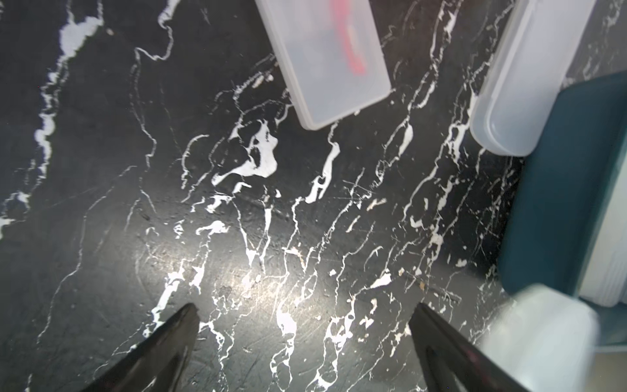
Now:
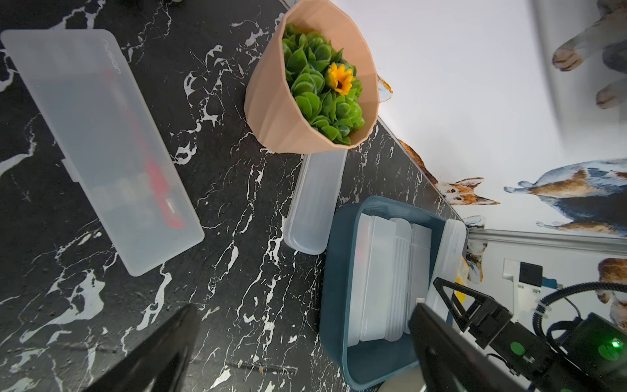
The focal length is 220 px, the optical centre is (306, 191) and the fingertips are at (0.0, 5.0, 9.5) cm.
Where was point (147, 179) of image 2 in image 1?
[328, 1]
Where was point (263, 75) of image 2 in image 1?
out of view
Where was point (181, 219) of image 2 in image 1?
[364, 61]
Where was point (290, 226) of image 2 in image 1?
[489, 107]
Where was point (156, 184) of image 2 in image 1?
[338, 8]
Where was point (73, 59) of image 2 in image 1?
out of view
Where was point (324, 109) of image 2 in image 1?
out of view
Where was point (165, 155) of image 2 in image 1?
out of view
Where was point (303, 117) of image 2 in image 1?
out of view
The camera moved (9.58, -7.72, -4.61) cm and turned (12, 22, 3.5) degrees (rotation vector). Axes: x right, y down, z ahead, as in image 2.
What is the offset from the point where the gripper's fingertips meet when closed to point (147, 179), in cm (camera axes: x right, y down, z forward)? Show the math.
Same point in image 1: (328, 1)
Lens distortion: small
With the camera's turn undone = (328, 1) rotated by (-12, -22, -3.5) degrees = (235, 66)
Shift in y = 66 - 179 = -113 px
Pixels from centre = 66 - 191 = -125 px
Depth = (focal length * move down - pixels from centre * move ahead) / shift = (220 * (-7.72) - (-125) * (-4.61)) / (-113) = (-1698.4 - 576.25) / (-113) = -2274.65 / (-113) = 20.1 cm
Right of the camera = (x - centre x) * depth / focal length = (147 - 306) * 20.1 / 220 = -14.5 cm
Down from the camera = (y - centre y) * depth / focal length = (179 - 191) * 20.1 / 220 = -1.1 cm
Offset = (right, down, depth) - fingertips = (-14.5, -1.1, 20.1) - (0.0, 5.0, 9.5) = (-14.5, -6.1, 10.6) cm
Between the fingers? no
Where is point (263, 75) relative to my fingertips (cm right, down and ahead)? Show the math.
Same point in image 1: out of view, so can't triangulate
Depth ~ 20.4 cm
Right of the camera ~ -4.0 cm
Down from the camera ~ -10.0 cm
Offset = (right, down, depth) - fingertips = (-4.0, -10.0, 20.4) - (0.0, 5.0, 9.5) = (-4.0, -15.0, 10.9) cm
Between the fingers? no
